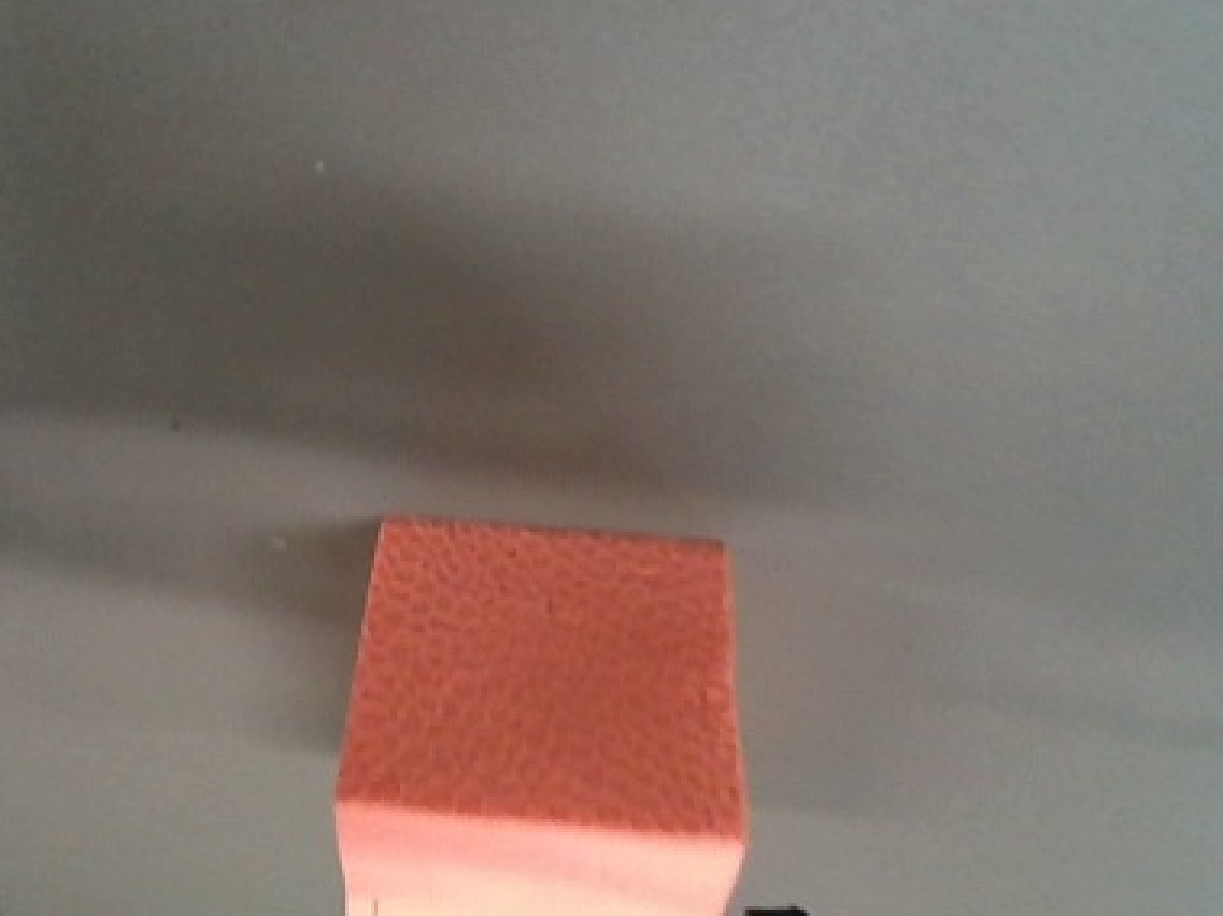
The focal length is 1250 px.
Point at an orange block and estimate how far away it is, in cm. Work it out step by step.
Position in the image: (546, 769)
Edge pixels: (338, 760), (746, 799)
Size in pixels = sqrt((746 - 338)^2 + (799 - 760)^2) = 410 px
Actual size ≈ 5.8 cm
Depth = focal length * actual size / size in pixels = 1250 * 5.8 / 410 = 17.7 cm
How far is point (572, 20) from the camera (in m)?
0.155
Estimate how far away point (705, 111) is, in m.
0.161
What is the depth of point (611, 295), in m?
0.181
